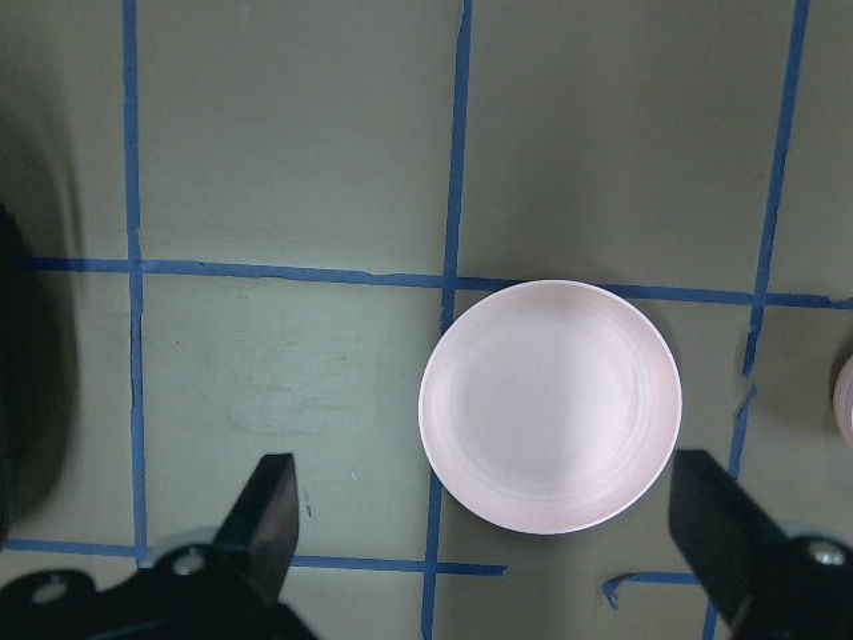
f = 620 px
Width of the bowl at x=549, y=404 please.
A) 15 inches B) 4 inches C) 2 inches D) 8 inches
=> D) 8 inches
